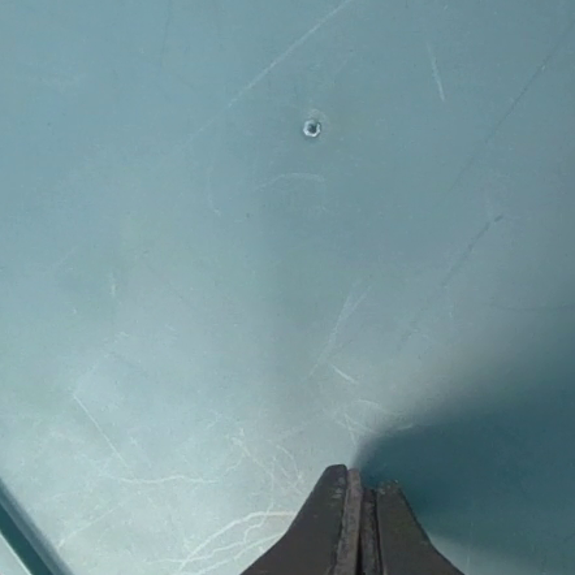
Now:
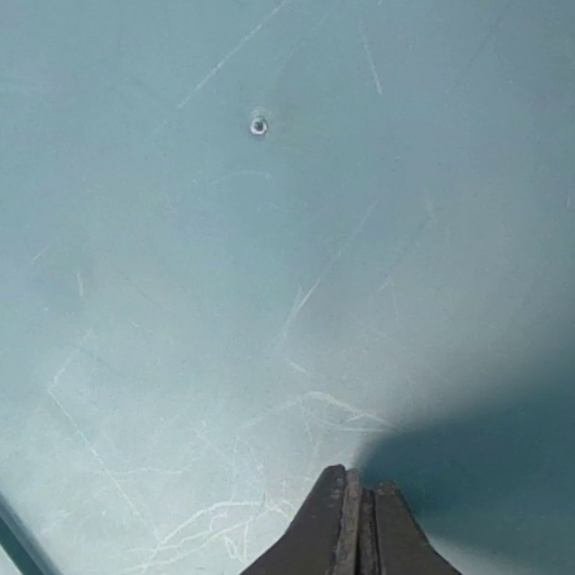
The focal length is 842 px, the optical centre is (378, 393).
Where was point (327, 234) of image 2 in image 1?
[380, 241]
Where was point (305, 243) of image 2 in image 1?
[356, 249]
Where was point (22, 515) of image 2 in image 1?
[40, 525]
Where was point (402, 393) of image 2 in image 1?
[454, 403]
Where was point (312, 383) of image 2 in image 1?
[359, 391]
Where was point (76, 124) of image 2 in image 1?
[114, 121]
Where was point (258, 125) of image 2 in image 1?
[311, 128]
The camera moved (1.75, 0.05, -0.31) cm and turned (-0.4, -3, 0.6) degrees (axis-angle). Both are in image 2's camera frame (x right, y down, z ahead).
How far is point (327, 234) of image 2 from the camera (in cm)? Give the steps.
Match in image 1: (380, 241)
Lens distortion: small
With the camera's turn undone = (380, 241) rotated by (0.4, 3, -0.6) degrees = (423, 234)
Disparity in x = 423 − 327 = 96 px
Pixels from centre = 423 − 378 = 45 px
Depth = (focal length × move right − pixels from centre × move ahead) ÷ disparity = (842 × 1.75 − 45 × (-0.31)) ÷ 96 = (1473.5 − (-13.95)) ÷ 96 = 1487.45 ÷ 96 = 15.5 cm
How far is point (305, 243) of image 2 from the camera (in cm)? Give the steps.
Match in image 1: (356, 249)
Lens distortion: small
With the camera's turn undone = (356, 249) rotated by (0.4, 3, -0.6) degrees = (399, 243)
Disparity in x = 399 − 305 = 94 px
Pixels from centre = 399 − 378 = 21 px
Depth = (focal length × move right − pixels from centre × move ahead) ÷ disparity = (842 × 1.75 − 21 × (-0.31)) ÷ 94 = (1473.5 − (-6.51)) ÷ 94 = 1480.01 ÷ 94 = 15.7 cm
